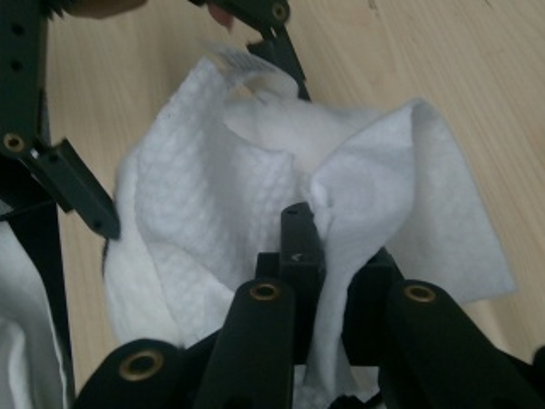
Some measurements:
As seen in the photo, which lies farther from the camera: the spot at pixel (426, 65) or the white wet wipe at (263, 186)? Looks like the spot at pixel (426, 65).
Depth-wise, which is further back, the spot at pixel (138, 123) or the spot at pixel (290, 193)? The spot at pixel (138, 123) is deeper.
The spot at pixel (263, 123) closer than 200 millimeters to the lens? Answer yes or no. Yes.
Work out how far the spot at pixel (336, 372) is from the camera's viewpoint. 76 millimeters.
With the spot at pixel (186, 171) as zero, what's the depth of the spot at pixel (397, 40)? by 173 millimeters
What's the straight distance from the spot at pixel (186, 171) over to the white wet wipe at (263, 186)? I'd say 25 millimeters.
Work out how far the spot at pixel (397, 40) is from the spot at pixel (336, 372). approx 262 millimeters
